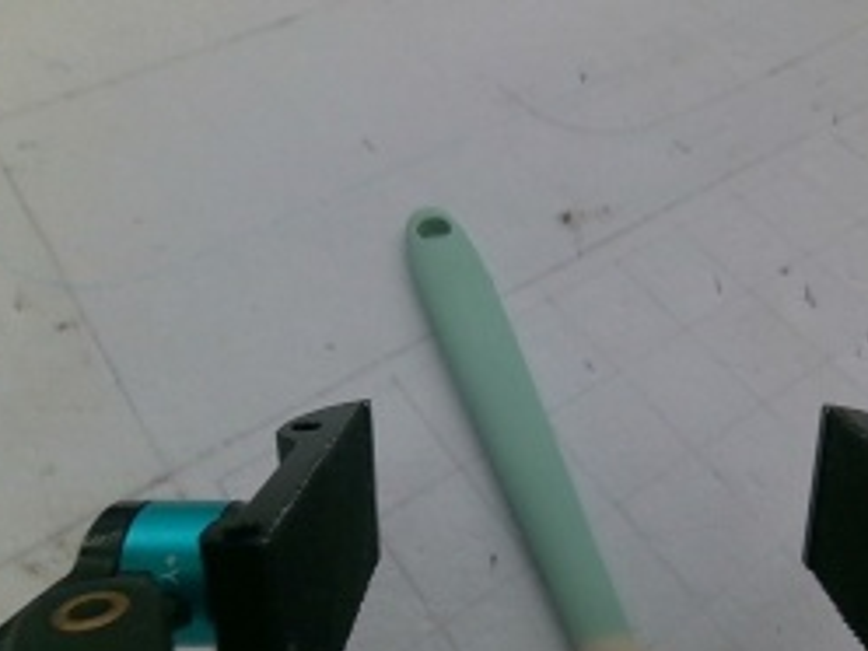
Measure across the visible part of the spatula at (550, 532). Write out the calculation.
Physical span: about 1.3 cm
Endpoints: (522, 544), (587, 517)
Span in the image = sqrt((587 - 522)^2 + (544 - 517)^2) = 70 px
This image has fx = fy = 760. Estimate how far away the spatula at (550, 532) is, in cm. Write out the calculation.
Distance from the camera = focal length * physical span / span in the image = 760 * 1.3 / 70 = 14.1 cm
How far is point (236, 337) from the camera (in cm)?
16.1
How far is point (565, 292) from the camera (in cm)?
17.1
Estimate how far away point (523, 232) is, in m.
0.180
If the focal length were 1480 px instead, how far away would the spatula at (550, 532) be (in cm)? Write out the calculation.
Distance from the camera = focal length * physical span / span in the image = 1480 * 1.3 / 70 = 27.5 cm
